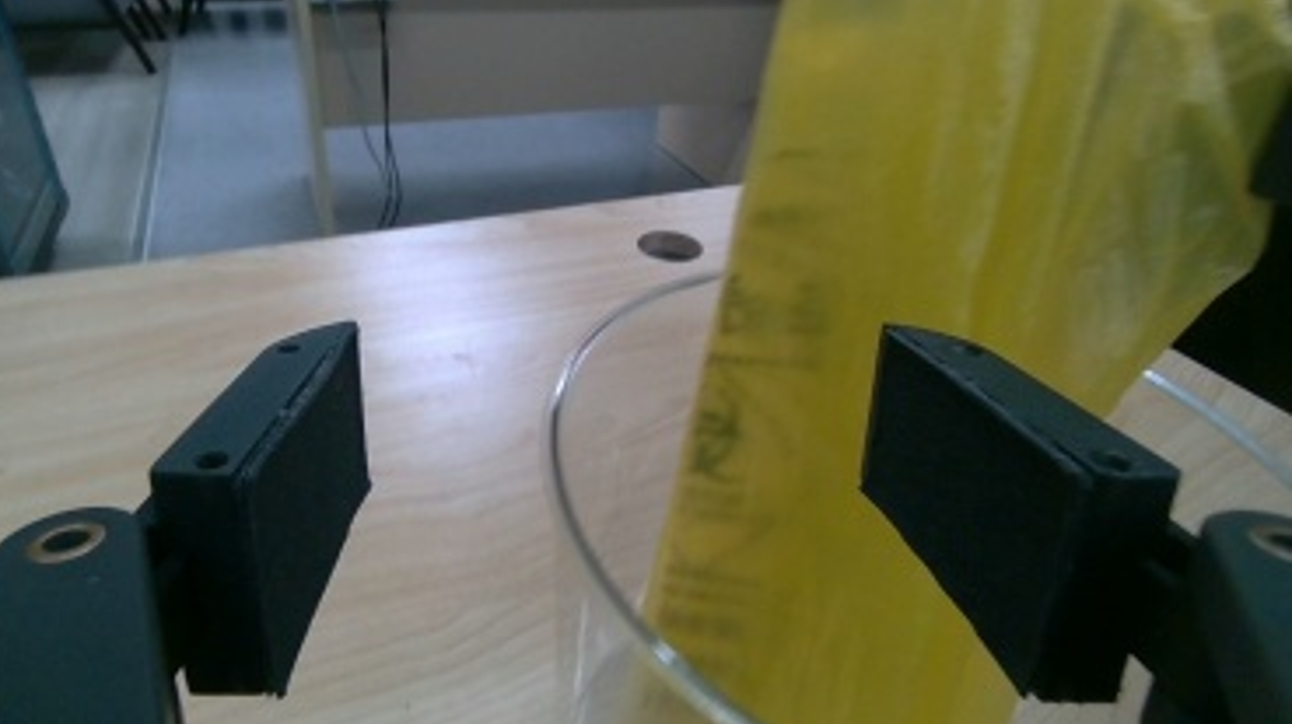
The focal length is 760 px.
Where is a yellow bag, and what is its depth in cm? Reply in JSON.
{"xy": [1031, 57], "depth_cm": 14.8}
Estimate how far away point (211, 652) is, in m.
0.067
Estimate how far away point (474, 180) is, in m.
2.213
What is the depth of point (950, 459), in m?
0.081
